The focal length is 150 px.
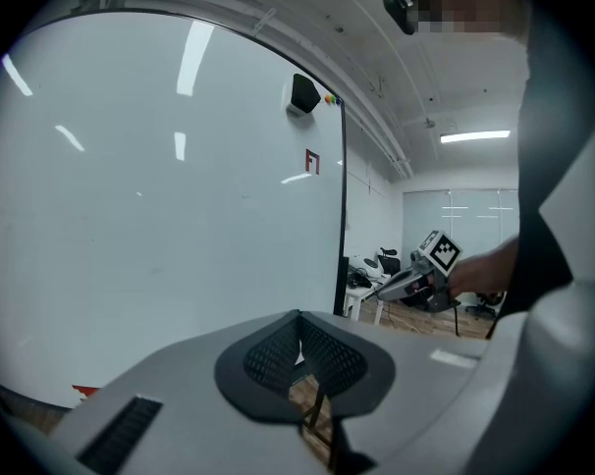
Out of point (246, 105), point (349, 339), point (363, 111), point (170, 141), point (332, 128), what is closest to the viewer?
point (349, 339)

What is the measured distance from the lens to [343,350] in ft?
0.211

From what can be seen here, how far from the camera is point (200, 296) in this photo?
204mm

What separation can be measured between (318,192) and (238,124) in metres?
0.235

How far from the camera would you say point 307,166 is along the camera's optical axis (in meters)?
0.335

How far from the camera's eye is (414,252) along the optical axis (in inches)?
11.45

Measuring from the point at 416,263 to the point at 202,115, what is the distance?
509mm

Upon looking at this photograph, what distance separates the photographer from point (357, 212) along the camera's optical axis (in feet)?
7.347

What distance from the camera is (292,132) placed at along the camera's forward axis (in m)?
0.298

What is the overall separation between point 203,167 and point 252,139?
4.24 inches

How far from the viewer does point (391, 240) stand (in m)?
3.303

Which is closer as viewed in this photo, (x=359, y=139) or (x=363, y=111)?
(x=363, y=111)

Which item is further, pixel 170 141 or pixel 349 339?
pixel 170 141

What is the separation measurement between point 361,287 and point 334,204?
1.130 m

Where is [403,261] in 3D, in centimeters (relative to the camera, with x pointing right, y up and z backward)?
(259.9, -58.8, -319.0)

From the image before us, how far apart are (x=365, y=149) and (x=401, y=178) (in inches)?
60.61

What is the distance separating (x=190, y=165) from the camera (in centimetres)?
18.4

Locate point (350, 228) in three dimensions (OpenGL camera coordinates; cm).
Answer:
(76.9, 13.7, -210.0)

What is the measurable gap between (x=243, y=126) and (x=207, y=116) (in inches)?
2.67

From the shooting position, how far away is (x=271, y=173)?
0.902 feet

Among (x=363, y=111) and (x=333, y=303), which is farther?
(x=363, y=111)

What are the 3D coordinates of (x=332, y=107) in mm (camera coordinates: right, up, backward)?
(116, 429, -390)

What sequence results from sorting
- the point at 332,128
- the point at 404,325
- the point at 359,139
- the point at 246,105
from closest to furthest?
the point at 246,105, the point at 332,128, the point at 404,325, the point at 359,139
